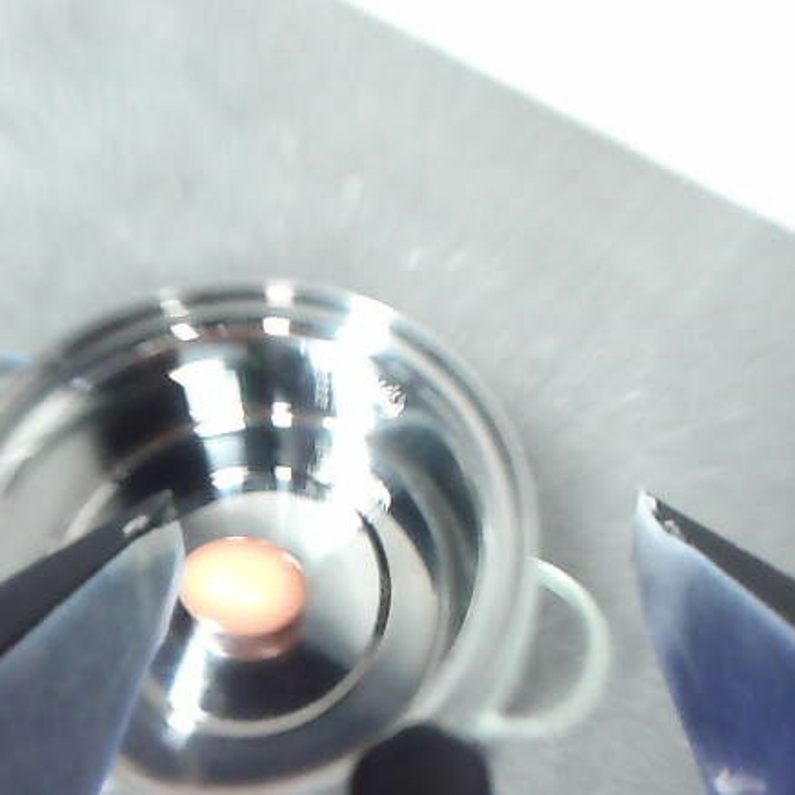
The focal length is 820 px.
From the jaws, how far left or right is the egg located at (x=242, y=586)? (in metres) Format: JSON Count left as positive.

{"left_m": 0.077}

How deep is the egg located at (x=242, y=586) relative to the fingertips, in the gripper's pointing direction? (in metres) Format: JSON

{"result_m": 0.206}

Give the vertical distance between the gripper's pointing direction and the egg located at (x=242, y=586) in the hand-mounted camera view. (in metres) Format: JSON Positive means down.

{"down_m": 0.169}

